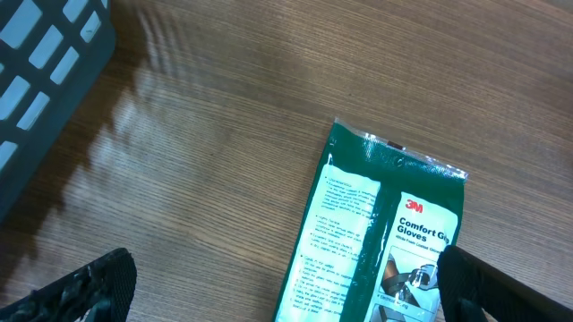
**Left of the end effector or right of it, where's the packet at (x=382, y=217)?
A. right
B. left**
A

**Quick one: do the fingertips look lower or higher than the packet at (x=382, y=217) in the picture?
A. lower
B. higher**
A

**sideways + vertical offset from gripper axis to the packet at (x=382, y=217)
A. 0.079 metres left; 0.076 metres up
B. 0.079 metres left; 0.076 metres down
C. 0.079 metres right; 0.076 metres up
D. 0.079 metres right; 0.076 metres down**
D

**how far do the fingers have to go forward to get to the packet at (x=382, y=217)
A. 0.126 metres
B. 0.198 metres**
A

